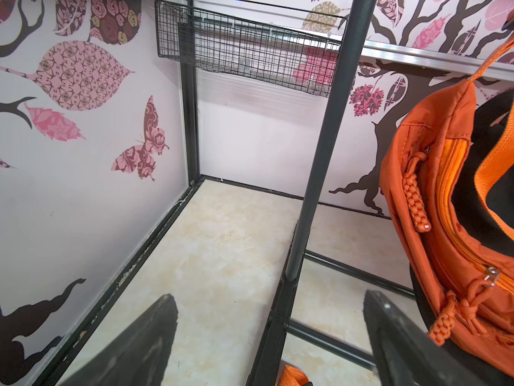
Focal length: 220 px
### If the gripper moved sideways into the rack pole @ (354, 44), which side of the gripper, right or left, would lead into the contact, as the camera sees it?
right

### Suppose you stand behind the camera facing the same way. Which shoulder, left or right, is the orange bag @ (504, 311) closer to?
right

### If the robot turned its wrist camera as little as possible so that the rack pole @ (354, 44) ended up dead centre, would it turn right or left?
right

